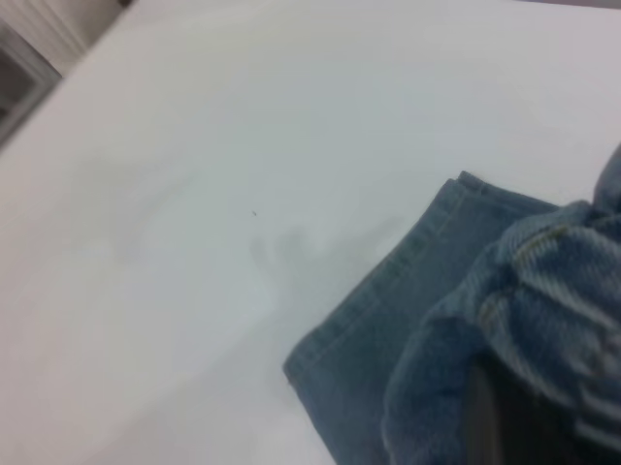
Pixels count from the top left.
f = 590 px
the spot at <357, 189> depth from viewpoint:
46.0 centimetres
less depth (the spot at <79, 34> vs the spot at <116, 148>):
The spot at <116, 148>
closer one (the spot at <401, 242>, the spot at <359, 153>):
The spot at <401, 242>
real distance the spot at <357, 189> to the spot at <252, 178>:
10.7 centimetres
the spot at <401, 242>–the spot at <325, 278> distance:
6.0 centimetres
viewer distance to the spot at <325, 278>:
42.9 centimetres
